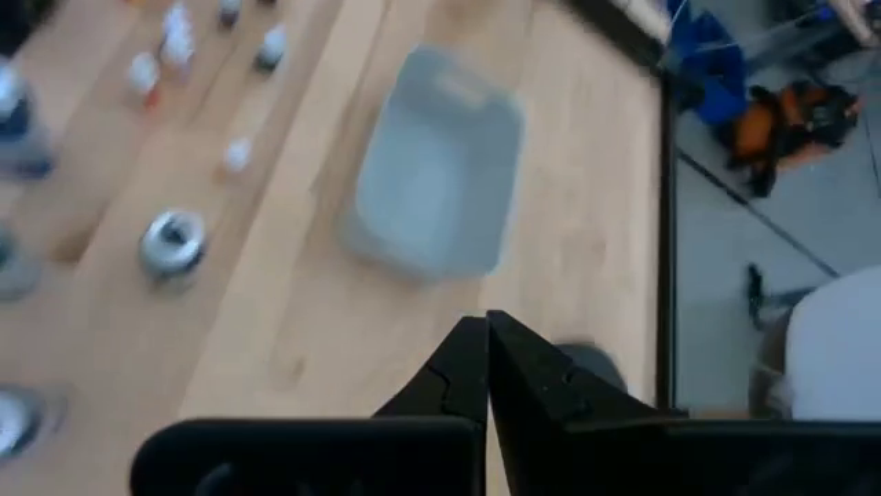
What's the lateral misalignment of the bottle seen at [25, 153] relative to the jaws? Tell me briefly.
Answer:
Looks like 272 mm left.
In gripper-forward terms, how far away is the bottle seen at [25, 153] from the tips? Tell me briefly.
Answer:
About 186 mm, forward only.
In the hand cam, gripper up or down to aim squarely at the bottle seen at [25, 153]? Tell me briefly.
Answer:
I'd say up.
